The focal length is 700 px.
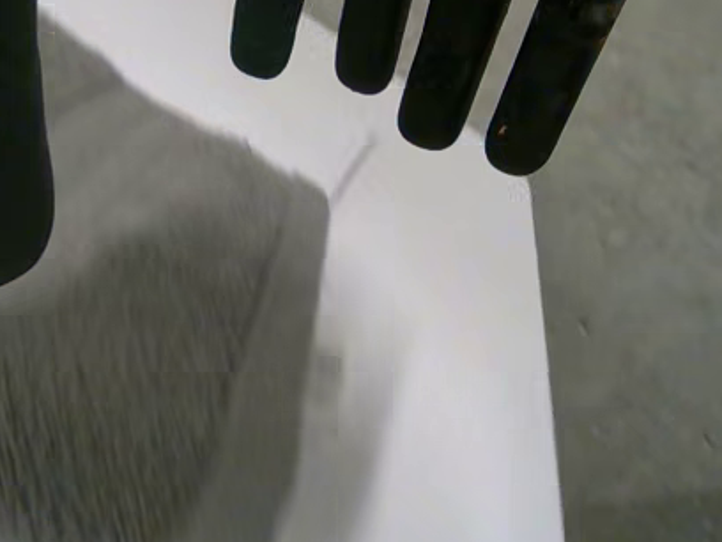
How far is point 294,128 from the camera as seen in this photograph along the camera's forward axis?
0.393m

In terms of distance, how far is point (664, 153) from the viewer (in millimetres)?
618

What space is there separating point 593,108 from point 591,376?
10.70 inches

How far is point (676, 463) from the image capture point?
76.0 cm

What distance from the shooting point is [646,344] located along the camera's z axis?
27.71 inches

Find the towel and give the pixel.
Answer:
(142, 339)

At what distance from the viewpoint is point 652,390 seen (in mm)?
727

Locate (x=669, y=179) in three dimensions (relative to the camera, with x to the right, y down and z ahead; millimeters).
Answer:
(263, -79, 628)

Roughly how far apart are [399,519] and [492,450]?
7.0 cm

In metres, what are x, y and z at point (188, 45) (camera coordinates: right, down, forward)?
(-0.101, -0.133, 0.394)

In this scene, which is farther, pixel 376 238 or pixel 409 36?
pixel 409 36

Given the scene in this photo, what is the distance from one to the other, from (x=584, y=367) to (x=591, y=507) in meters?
0.183

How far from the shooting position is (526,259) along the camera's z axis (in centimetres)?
46.4

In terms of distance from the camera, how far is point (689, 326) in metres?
0.687

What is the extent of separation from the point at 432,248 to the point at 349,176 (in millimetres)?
59

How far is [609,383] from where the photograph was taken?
731mm

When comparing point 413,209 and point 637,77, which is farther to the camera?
point 637,77

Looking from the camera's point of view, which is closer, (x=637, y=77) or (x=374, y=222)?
(x=374, y=222)
